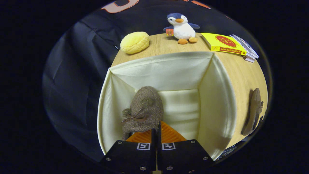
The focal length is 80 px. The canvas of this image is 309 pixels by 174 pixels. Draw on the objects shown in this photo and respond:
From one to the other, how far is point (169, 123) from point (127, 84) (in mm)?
186

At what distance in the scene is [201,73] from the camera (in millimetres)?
156

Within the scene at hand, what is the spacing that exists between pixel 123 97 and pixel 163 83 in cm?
12.1

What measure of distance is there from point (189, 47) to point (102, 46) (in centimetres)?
76.4

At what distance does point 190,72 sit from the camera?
0.15m

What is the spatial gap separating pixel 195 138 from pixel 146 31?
32.33 inches

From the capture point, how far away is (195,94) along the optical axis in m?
0.22

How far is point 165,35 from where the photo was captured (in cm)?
39.2

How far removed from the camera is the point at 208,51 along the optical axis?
27.7cm

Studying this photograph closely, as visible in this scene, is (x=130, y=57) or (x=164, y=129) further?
(x=130, y=57)

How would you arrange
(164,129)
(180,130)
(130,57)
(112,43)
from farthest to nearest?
(112,43), (130,57), (180,130), (164,129)

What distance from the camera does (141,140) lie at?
3.11 inches

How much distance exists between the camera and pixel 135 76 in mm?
185

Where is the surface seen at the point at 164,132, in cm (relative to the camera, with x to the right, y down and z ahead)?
(1.1, 6.9, 9.9)

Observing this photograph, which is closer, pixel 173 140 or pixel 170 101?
pixel 173 140

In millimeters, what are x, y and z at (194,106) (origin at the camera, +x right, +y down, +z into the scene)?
(112, 55, 213)

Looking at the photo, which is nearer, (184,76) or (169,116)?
(184,76)

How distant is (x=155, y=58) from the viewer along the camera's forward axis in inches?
5.10

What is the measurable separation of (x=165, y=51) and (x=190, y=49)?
0.409 feet

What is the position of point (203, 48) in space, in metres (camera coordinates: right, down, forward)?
(0.232, -0.235, 0.288)

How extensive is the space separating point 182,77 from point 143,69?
9.2cm

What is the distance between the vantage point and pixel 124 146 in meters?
0.06

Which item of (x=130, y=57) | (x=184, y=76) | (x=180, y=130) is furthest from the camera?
(x=130, y=57)
